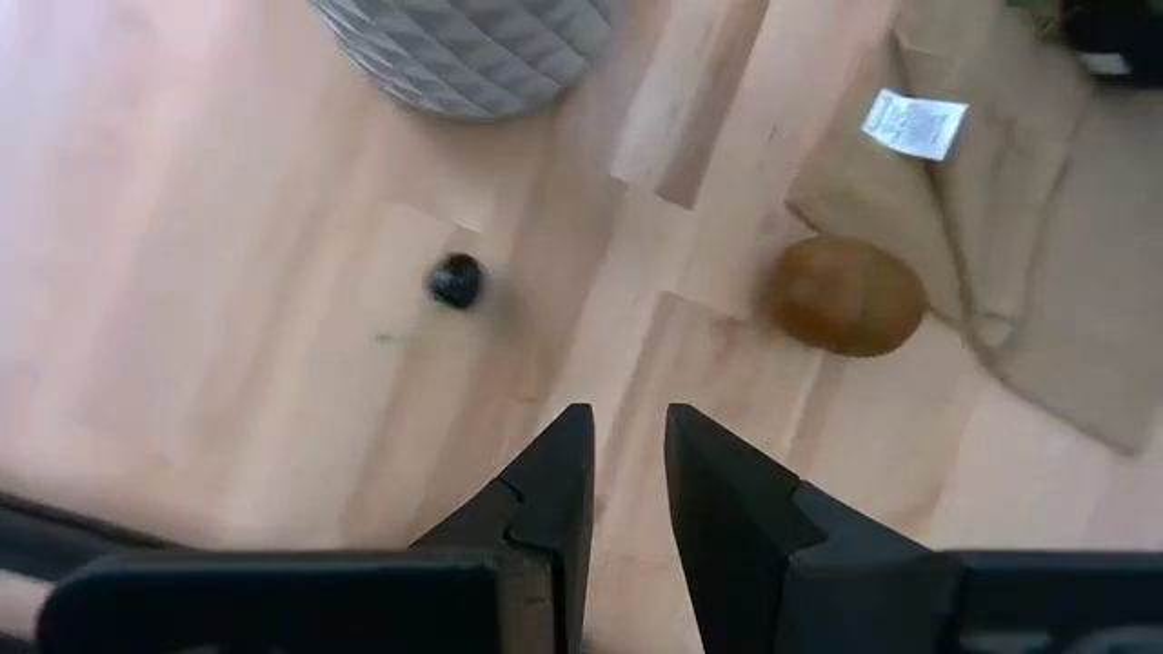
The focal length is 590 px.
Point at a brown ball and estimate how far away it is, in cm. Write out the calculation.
Pixel: (842, 297)
Edges: (777, 263), (914, 332)
Size in pixels = sqrt((914 - 777)^2 + (332 - 263)^2) = 153 px
True size: about 6.6 cm
Depth = focal length * true size / size in pixels = 590 * 6.6 / 153 = 25.5 cm
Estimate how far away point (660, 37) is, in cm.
27.7
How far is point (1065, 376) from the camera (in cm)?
31.0
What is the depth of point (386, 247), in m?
0.262
